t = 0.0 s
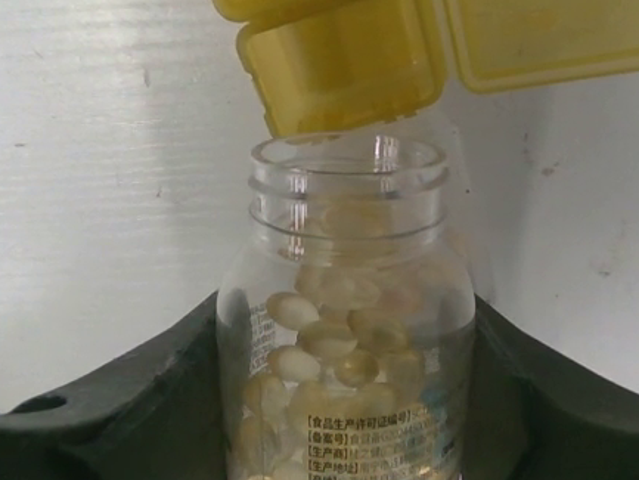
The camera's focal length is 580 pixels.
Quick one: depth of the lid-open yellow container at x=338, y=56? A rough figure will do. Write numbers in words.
five inches
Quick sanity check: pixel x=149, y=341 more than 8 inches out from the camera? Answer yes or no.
no
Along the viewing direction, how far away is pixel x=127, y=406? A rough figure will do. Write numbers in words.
three inches
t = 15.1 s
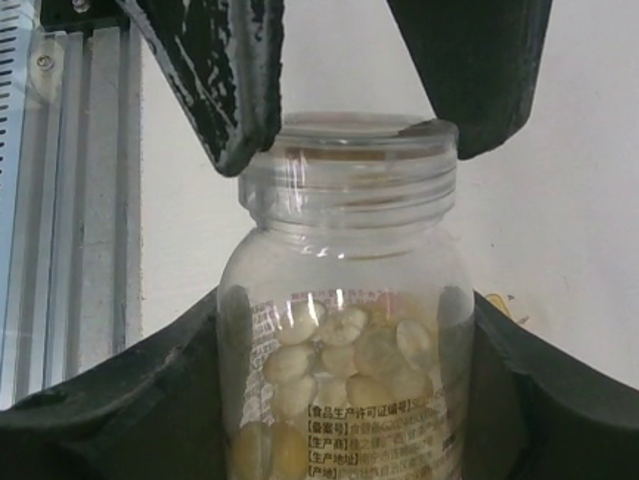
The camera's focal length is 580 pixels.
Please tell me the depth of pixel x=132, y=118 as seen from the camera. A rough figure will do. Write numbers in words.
seventeen inches
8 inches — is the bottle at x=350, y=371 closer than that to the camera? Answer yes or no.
yes
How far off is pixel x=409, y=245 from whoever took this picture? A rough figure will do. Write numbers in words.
four inches
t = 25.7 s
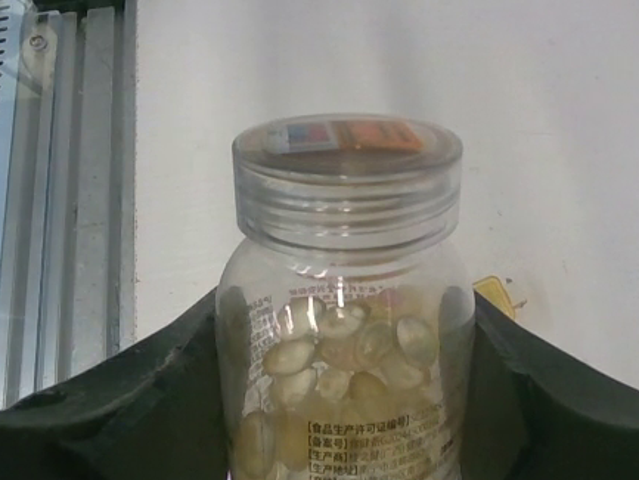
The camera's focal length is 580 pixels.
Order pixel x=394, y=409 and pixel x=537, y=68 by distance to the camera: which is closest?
pixel x=394, y=409
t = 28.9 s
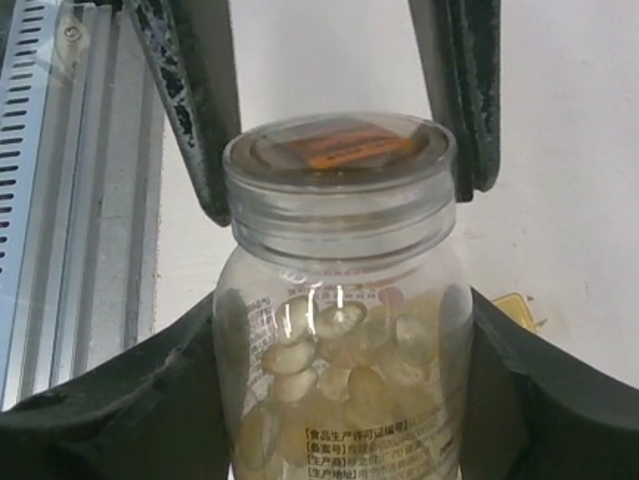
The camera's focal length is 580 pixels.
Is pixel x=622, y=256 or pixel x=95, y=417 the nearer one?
pixel x=95, y=417
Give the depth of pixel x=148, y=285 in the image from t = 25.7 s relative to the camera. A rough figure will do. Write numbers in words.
fourteen inches
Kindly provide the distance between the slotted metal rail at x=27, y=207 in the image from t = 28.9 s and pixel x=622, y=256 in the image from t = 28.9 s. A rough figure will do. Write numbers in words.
fifteen inches
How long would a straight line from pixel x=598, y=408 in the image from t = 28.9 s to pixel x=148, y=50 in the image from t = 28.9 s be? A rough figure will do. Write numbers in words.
three inches
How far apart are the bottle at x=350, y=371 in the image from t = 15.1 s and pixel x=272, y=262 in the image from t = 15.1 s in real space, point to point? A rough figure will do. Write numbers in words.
one inch
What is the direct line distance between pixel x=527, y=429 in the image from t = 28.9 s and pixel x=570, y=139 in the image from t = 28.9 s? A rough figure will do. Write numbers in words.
fourteen inches
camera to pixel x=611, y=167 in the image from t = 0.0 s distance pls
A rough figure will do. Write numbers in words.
six inches
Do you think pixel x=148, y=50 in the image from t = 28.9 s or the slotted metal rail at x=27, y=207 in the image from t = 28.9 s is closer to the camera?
pixel x=148, y=50 in the image from t = 28.9 s
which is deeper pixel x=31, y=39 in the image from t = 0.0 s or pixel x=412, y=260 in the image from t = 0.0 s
pixel x=31, y=39 in the image from t = 0.0 s
